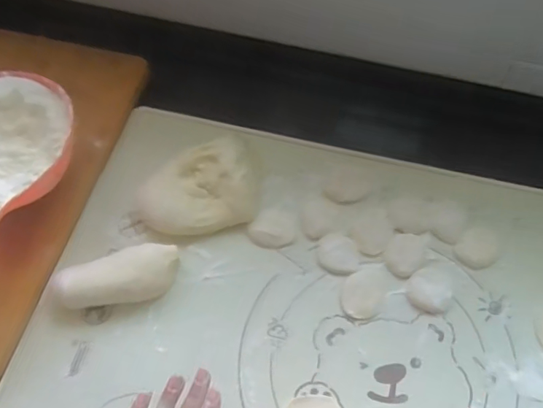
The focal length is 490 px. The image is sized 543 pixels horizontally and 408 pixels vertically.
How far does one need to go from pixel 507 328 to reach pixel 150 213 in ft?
1.25

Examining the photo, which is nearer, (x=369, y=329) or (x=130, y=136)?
(x=369, y=329)

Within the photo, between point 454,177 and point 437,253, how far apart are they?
0.10 m

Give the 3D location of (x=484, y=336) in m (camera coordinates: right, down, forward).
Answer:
(0.210, 0.130, 0.466)

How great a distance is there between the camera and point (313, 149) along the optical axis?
0.58 m

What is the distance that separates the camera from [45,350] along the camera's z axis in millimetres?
481

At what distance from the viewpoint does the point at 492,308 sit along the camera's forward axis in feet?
1.56

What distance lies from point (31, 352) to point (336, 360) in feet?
0.94

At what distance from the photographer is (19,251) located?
503 mm

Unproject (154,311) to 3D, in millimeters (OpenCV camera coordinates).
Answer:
(-113, 105, 491)

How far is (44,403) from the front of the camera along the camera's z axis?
18.05 inches

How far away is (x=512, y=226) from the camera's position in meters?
0.52

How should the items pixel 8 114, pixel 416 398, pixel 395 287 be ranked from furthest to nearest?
1. pixel 8 114
2. pixel 395 287
3. pixel 416 398

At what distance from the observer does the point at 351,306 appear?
0.48 m

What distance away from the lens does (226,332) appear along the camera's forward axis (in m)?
0.48

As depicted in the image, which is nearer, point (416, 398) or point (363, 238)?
point (416, 398)

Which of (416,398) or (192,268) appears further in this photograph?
(192,268)

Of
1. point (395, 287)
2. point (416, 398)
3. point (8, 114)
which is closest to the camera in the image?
point (416, 398)

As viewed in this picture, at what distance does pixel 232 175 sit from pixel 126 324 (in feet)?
0.59

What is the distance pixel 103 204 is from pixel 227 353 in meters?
0.21

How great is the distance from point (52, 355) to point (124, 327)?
6.8 centimetres

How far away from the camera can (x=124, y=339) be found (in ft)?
1.58

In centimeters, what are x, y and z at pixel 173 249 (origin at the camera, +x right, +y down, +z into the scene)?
(-9.5, 4.5, 49.5)
